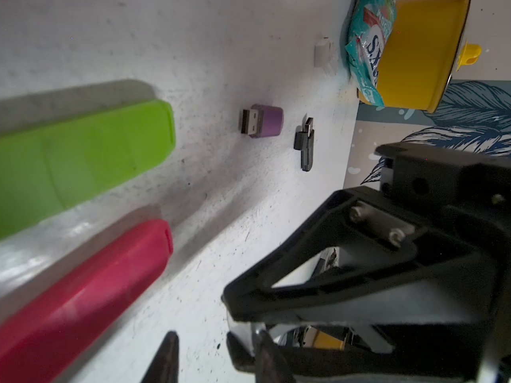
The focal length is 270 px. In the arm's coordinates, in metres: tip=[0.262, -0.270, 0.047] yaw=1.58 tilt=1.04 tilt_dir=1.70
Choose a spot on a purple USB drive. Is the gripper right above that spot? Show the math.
Purple USB drive: pixel (261, 118)
Where the gripper would land: (151, 307)
Offset right in the picture: about 0.081 m
Offset up in the picture: about 0.064 m
Picture right, in the arm's axes = (cos(yaw), sin(yaw)) = (cos(1.58), sin(1.58)) = (-0.009, 1.000)
Picture up, in the arm's axes = (-sin(yaw), cos(yaw)) = (-1.000, -0.009)
Move = offset right * picture right + offset up * picture up = 0.081 * (-0.009, 1.000) + 0.064 * (-1.000, -0.009) = (-0.065, 0.080) m
New position = tip + move = (0.262, -0.270) + (-0.065, 0.080) = (0.197, -0.190) m
Length of the move = sqrt((-0.065)^2 + 0.080^2) = 0.103 m
Lined up (within 0.02 m)? 0.103 >= 0.02, so no
